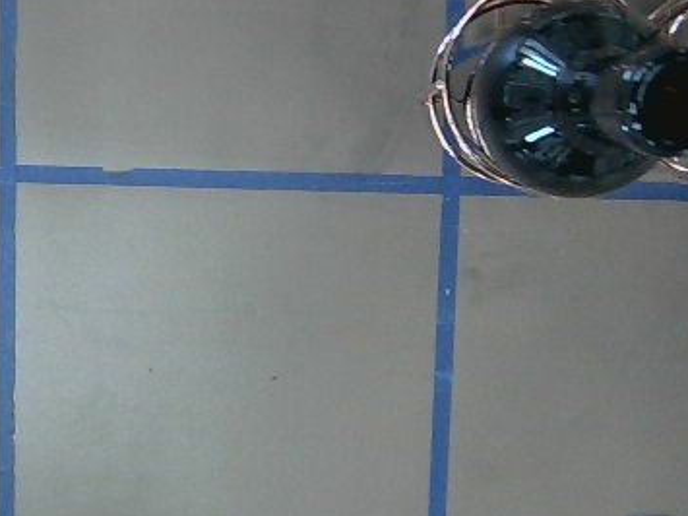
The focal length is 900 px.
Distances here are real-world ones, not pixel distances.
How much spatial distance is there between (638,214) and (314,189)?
17.2 cm

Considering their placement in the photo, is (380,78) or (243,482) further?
(243,482)

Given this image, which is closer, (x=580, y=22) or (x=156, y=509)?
(x=580, y=22)

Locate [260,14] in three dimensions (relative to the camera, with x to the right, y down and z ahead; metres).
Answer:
(-0.045, -0.130, 0.472)

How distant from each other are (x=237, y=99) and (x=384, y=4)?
93 mm

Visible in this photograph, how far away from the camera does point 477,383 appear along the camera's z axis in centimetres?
49.8

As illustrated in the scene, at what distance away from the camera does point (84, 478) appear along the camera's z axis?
50.9 cm

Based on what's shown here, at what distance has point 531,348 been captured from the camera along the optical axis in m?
0.495

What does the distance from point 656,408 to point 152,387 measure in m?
0.275

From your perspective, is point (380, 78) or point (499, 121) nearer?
point (499, 121)

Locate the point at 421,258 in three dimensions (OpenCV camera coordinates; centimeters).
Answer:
(4.2, 0.0, 48.9)

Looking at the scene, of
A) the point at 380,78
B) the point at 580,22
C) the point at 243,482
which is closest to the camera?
the point at 580,22

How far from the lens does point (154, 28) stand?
0.474 metres

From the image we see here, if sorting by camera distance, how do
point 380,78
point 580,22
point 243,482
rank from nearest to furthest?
point 580,22 → point 380,78 → point 243,482

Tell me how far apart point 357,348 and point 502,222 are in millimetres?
104

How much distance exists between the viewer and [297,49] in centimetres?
47.5

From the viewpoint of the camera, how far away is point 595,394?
0.498 metres

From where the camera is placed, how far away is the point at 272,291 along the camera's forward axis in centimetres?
49.3

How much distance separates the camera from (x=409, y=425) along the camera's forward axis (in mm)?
502

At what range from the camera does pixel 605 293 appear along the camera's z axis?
49.0cm

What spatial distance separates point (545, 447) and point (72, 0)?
1.161 feet

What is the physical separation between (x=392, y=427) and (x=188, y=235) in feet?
0.505

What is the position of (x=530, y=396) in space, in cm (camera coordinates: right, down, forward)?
(10.0, 7.5, 49.8)
